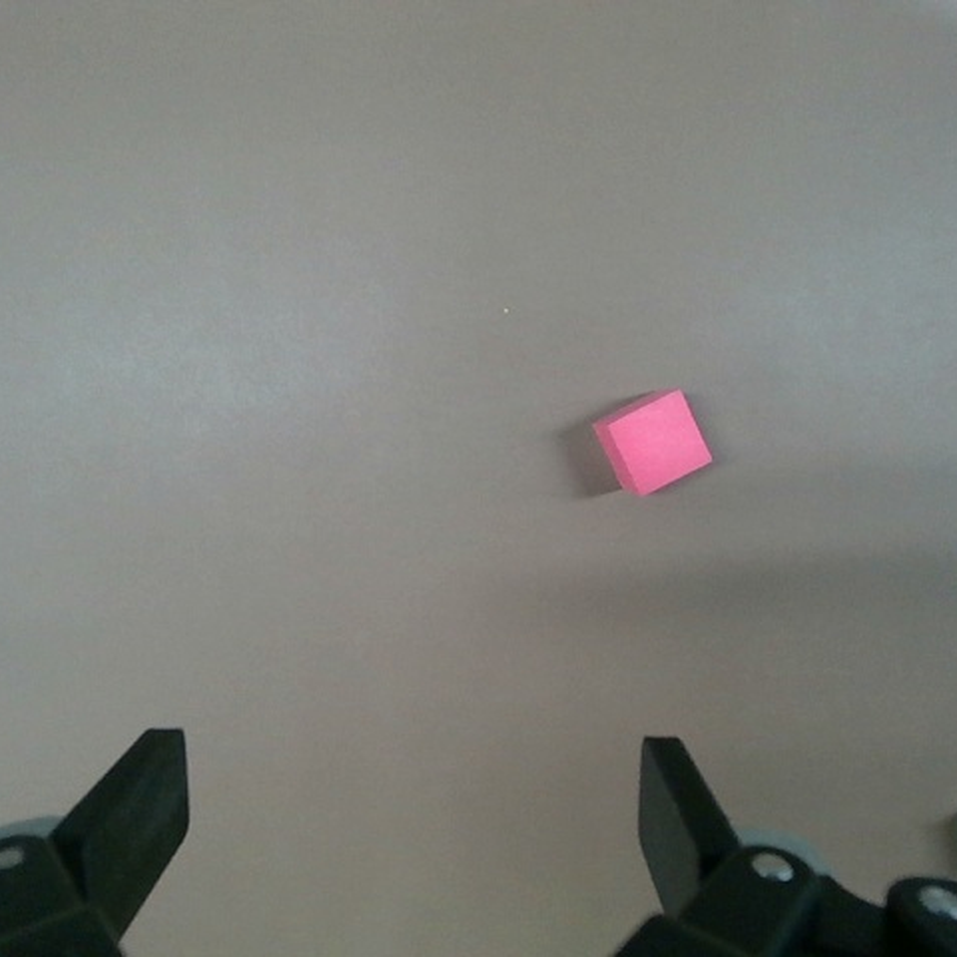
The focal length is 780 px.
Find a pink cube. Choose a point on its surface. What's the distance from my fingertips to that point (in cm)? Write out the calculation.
Where the fingertips would meet: pixel (414, 779), depth ≈ 16.4 cm
Pink cube: pixel (652, 443), depth ≈ 56.4 cm
Ahead = object depth − fingertip depth = 56.4 − 16.4 = 40.0 cm
Right of the fingertips ≈ 14.9 cm
Down from the fingertips ≈ -9.4 cm
Total distance = √(ahead² + right² + down²) = √(40.0² + 14.9² + (-9.4)²) = 43.7 cm
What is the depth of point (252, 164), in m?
0.60
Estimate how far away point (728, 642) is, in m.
0.64
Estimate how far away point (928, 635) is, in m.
0.64
